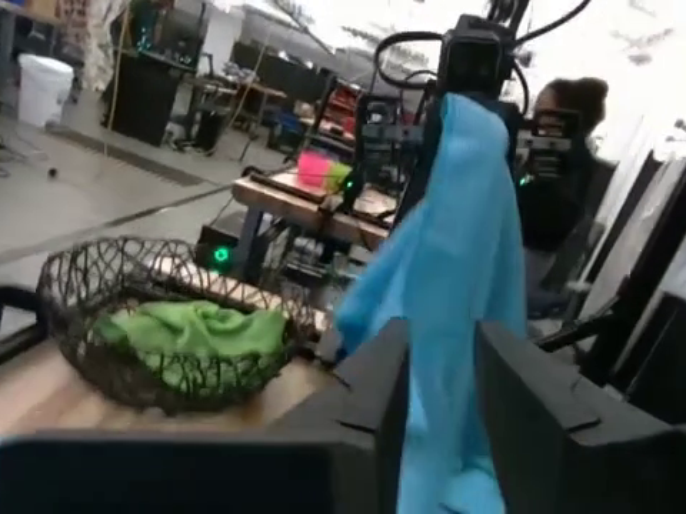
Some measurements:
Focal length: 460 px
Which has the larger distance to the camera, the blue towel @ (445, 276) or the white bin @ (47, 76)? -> the white bin
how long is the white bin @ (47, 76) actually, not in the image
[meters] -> around 0.610 m
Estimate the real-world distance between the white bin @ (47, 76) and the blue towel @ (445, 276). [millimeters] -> around 5628 mm
